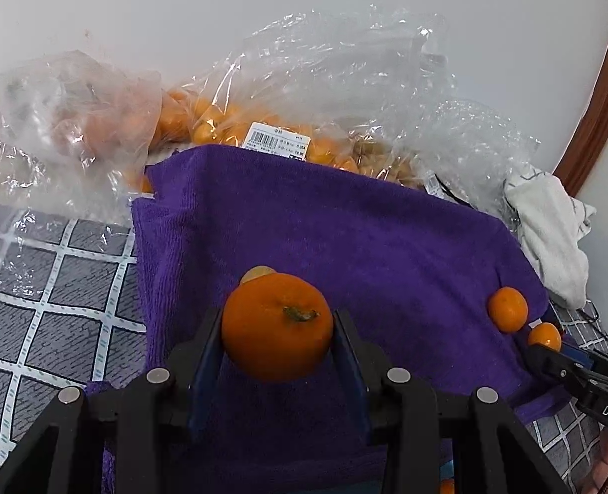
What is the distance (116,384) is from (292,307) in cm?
9.1

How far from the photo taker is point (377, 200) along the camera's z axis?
254 millimetres

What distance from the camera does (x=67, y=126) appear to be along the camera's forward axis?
6.16 inches

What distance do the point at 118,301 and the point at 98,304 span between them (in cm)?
1.2

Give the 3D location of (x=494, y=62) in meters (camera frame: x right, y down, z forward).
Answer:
(0.294, -0.270, 0.332)

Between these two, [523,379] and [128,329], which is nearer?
[128,329]

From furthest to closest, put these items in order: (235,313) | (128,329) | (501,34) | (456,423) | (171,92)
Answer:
1. (501,34)
2. (171,92)
3. (128,329)
4. (235,313)
5. (456,423)

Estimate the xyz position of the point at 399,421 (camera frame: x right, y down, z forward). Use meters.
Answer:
(0.024, 0.043, 0.064)

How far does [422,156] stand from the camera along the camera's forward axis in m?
0.313

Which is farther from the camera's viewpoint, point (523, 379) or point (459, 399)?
point (523, 379)

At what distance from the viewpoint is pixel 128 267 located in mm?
152

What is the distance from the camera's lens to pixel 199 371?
7.9cm

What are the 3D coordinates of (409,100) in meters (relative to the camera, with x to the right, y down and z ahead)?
(0.130, -0.173, 0.323)

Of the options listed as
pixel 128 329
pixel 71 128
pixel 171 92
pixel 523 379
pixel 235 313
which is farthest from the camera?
pixel 171 92

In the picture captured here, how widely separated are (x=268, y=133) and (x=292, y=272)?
0.471 ft

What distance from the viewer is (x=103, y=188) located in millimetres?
166

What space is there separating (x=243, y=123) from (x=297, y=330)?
0.225 meters

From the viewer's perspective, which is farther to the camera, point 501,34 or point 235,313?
point 501,34

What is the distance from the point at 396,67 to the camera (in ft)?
1.010

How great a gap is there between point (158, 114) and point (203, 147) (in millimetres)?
61

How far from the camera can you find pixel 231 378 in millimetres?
130

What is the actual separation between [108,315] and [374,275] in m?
0.174

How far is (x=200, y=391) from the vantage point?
7.5cm
